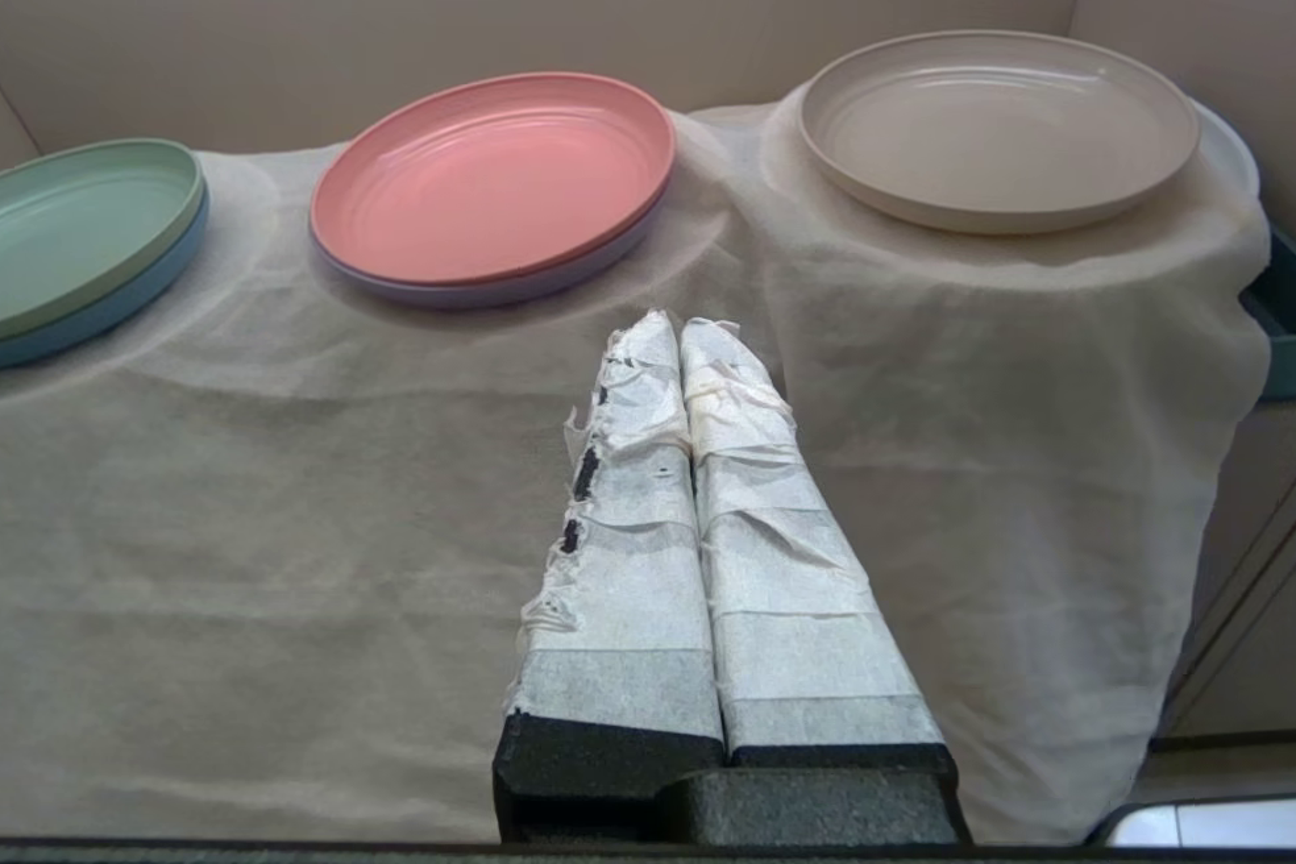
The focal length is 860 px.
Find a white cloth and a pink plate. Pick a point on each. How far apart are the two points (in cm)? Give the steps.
White cloth: at (150, 559), depth ≈ 38.4 cm
Pink plate: at (507, 170), depth ≈ 49.4 cm
Difference in the image plane ≈ 25.3 cm
Depth difference = 49.4 - 38.4 = 11.0 cm
Straight-line distance = √(difference in the image plane² + depth difference²) = √(25.3² + 11.0²) = 27.6 cm
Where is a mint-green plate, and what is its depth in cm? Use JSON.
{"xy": [9, 253], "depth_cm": 49.5}
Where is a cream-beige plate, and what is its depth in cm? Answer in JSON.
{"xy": [988, 131], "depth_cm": 47.9}
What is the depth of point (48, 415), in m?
0.40
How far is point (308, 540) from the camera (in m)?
0.38
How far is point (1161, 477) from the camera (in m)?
0.41
